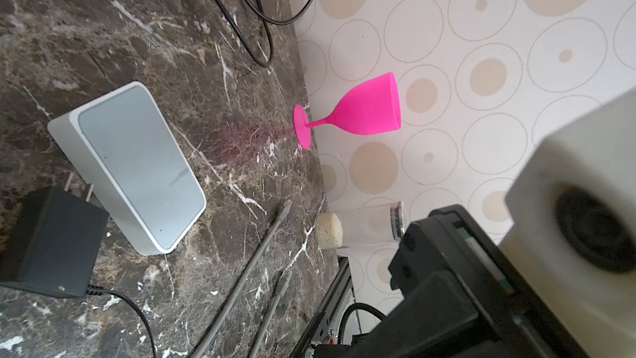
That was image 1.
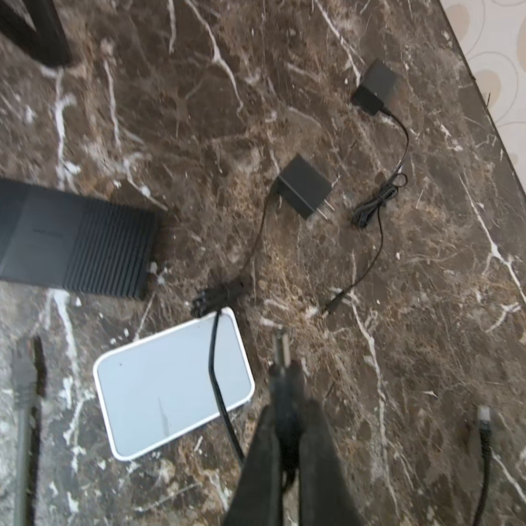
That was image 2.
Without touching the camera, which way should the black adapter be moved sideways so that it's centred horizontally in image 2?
Left
